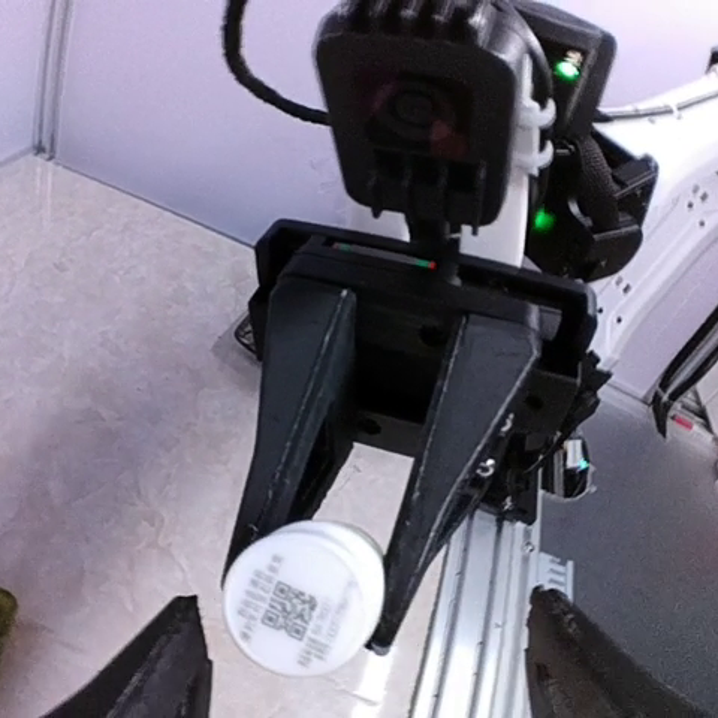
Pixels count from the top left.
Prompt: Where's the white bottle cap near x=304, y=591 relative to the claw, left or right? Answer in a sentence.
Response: With the gripper as reference, the white bottle cap near x=304, y=591 sits to the left.

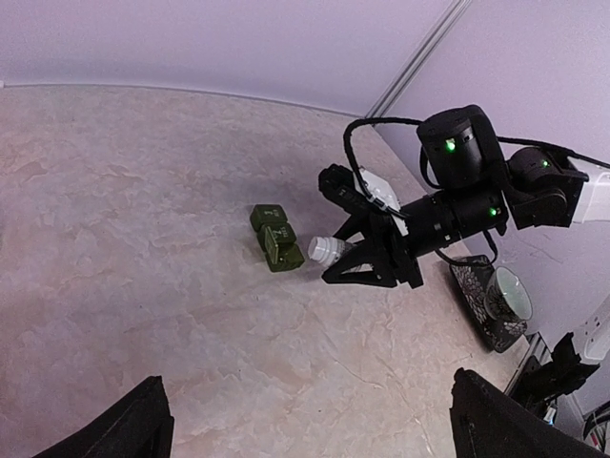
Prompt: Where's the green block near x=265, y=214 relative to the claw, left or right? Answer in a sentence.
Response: With the gripper as reference, the green block near x=265, y=214 sits to the left.

